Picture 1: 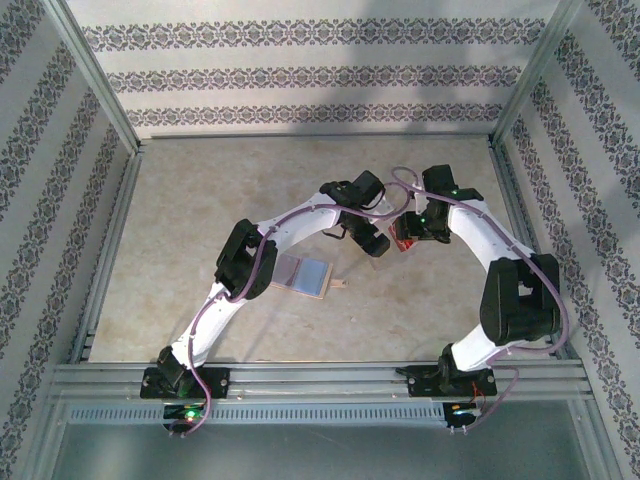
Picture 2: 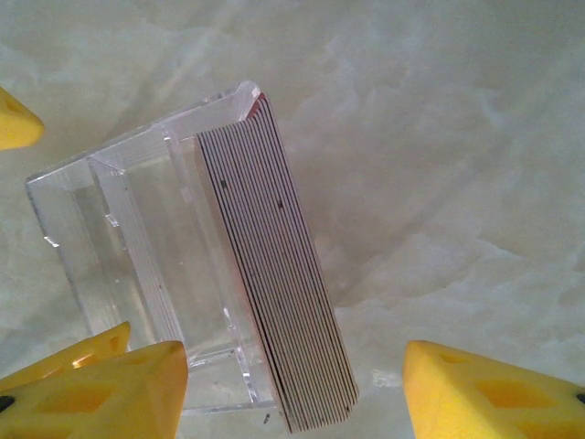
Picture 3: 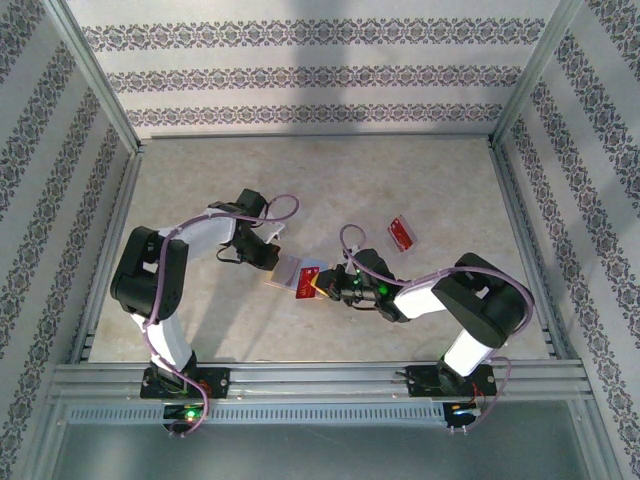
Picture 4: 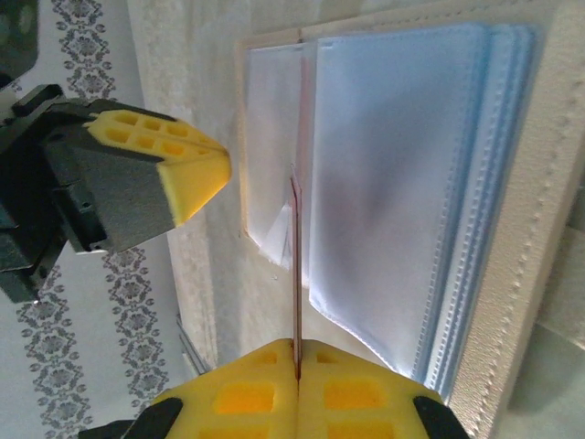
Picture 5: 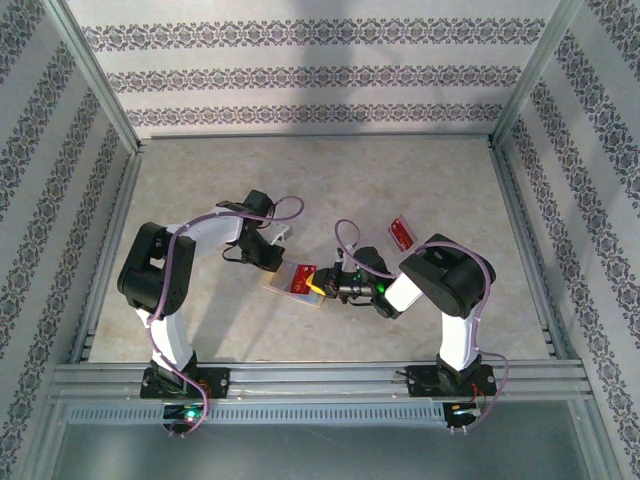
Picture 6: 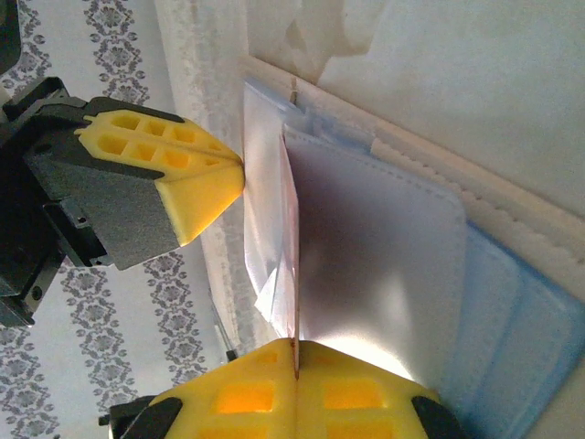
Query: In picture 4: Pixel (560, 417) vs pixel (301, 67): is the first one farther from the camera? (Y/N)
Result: N
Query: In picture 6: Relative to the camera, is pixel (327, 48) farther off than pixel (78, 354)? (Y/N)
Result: N
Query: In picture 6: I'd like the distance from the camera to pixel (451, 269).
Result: Estimated at 6 centimetres.
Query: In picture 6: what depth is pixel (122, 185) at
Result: It's roughly 13 centimetres from the lens.
